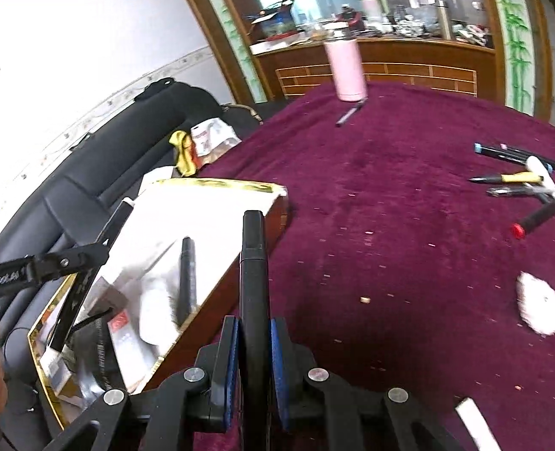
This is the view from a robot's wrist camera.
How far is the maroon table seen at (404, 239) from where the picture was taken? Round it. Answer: 0.23 metres
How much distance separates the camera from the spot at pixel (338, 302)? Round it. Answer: 0.21 metres
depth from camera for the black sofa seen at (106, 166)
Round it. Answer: 0.95 metres
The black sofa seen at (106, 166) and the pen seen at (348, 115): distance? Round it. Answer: 1.01 metres
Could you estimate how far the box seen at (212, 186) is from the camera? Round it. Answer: 0.32 metres
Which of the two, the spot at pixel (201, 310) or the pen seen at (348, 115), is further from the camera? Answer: the pen seen at (348, 115)
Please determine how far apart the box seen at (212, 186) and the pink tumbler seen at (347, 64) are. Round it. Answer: 0.39 metres
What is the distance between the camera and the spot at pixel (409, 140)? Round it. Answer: 0.35 metres
